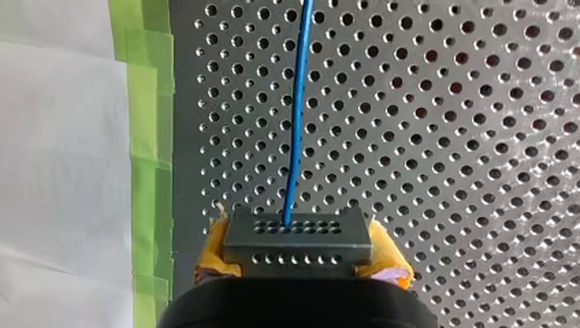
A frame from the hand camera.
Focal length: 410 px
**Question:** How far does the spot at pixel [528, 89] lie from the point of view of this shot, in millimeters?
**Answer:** That's 282 mm.

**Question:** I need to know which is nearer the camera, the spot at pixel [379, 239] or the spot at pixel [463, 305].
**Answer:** The spot at pixel [379, 239] is in front.

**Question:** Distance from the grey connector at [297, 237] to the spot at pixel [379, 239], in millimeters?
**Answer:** About 26 mm, straight-line.

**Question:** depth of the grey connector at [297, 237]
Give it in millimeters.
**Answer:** It's about 115 mm away.

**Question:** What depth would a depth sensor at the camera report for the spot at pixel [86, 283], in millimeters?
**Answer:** Maybe 446 mm.

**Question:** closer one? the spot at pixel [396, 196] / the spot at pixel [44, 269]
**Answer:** The closer one is the spot at pixel [396, 196].

